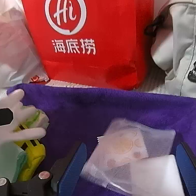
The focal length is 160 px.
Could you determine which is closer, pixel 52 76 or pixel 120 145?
pixel 120 145

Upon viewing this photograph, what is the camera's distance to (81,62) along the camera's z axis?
0.280 m

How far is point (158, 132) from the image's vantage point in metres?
0.181

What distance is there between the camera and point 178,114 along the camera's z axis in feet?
0.658

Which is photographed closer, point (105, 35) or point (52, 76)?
point (105, 35)

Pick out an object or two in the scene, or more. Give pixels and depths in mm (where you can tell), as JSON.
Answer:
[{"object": "sheer mesh bag", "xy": [125, 144]}, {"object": "purple towel", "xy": [103, 105], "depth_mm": 253}, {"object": "red paper bag", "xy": [89, 14], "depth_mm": 207}]

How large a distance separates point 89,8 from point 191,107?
203mm

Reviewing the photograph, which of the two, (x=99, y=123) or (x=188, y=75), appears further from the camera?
(x=99, y=123)

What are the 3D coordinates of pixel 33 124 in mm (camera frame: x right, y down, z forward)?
(-105, 41, 236)

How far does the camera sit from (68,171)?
8.0cm

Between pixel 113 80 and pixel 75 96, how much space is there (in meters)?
0.072

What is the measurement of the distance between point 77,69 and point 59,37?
0.231 ft

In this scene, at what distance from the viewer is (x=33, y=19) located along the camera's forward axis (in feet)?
0.857

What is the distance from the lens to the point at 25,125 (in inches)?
8.88

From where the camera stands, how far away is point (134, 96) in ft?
0.752

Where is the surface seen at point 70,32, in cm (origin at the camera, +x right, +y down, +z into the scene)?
(-5.0, -10.7, 24.5)

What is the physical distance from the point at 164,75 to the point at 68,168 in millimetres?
280

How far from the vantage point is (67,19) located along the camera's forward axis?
228mm
